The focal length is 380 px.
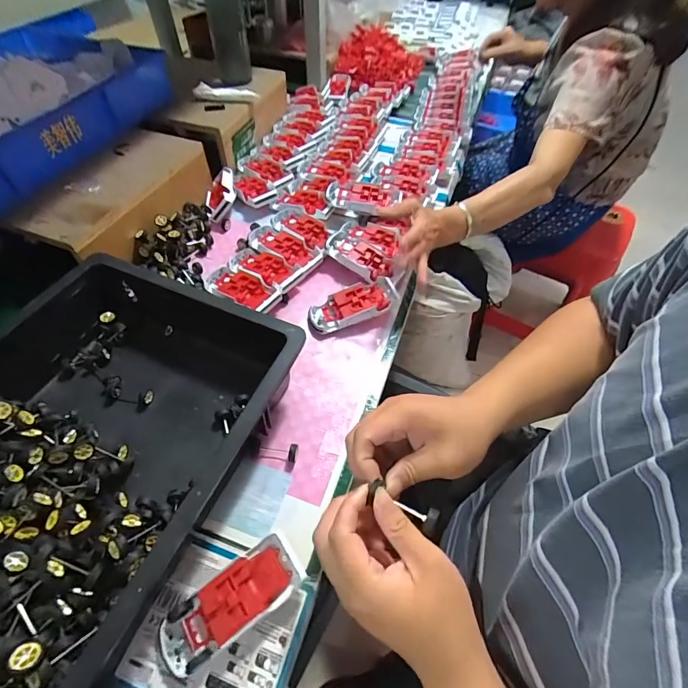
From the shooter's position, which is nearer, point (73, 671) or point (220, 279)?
point (73, 671)

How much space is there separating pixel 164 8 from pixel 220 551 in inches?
45.99

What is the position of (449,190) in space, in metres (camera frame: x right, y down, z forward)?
(0.213, -0.310, 0.764)

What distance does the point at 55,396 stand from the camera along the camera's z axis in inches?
18.33

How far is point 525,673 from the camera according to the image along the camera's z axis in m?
0.281

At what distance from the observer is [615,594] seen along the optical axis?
233mm

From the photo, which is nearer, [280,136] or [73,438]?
[73,438]

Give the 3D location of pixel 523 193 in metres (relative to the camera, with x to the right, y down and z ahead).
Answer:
(0.282, -0.236, 0.593)

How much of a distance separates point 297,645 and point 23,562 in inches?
9.35

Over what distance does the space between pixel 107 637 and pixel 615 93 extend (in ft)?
3.173

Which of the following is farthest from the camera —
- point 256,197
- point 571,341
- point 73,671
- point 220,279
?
point 256,197

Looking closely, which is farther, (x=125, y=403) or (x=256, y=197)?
(x=256, y=197)

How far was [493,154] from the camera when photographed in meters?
1.078

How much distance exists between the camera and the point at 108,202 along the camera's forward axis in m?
0.552

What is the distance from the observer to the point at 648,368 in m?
0.249

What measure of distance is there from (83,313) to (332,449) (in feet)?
1.197

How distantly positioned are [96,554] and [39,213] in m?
0.467

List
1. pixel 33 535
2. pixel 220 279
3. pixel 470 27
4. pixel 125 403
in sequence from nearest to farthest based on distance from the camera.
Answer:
pixel 33 535, pixel 125 403, pixel 220 279, pixel 470 27

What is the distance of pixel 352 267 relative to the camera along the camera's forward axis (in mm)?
590

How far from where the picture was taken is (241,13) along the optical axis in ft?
2.229

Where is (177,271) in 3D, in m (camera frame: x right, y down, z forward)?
(-0.248, -0.108, 0.562)

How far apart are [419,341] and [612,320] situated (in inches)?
30.11

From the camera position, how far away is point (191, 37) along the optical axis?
0.990 meters
